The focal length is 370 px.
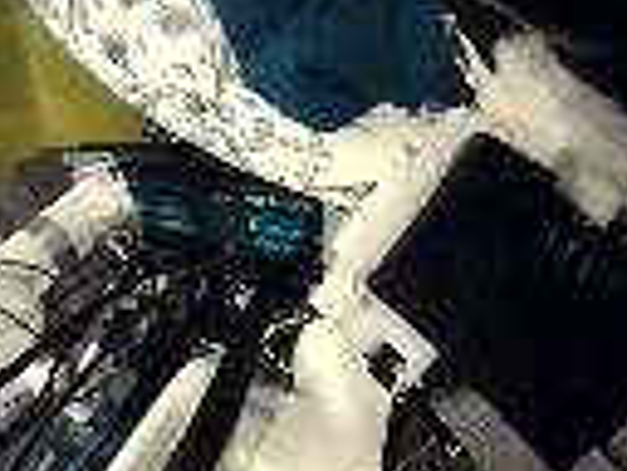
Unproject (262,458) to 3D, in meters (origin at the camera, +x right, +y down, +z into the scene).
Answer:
(-0.028, 0.144, 0.215)

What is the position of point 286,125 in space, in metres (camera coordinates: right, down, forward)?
(-0.022, -0.103, 0.349)

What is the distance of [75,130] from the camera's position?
0.923 m

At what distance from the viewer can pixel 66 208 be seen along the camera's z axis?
48.8cm

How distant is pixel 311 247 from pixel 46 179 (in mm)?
2255

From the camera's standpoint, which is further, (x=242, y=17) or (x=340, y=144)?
(x=340, y=144)

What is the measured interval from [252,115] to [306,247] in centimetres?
21.6

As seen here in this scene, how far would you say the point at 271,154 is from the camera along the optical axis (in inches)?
14.56

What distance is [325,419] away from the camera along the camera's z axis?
0.246 metres

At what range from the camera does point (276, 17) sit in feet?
0.854

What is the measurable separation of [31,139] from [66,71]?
217mm

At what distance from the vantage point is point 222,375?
0.231m

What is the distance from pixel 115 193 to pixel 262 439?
48.0 centimetres

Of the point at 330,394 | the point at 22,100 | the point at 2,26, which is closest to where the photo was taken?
the point at 330,394

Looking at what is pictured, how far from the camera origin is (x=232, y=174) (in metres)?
0.479

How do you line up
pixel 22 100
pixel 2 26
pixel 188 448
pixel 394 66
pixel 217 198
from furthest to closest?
1. pixel 22 100
2. pixel 2 26
3. pixel 217 198
4. pixel 394 66
5. pixel 188 448

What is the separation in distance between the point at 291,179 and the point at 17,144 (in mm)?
883

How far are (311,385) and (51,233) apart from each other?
0.433m

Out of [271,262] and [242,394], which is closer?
[242,394]

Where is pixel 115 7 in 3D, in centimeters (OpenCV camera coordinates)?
(-18.3, -23.9, 31.3)

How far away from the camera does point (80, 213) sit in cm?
49.8

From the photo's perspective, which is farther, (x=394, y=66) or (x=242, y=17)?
(x=242, y=17)

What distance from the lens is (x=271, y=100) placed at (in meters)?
0.318
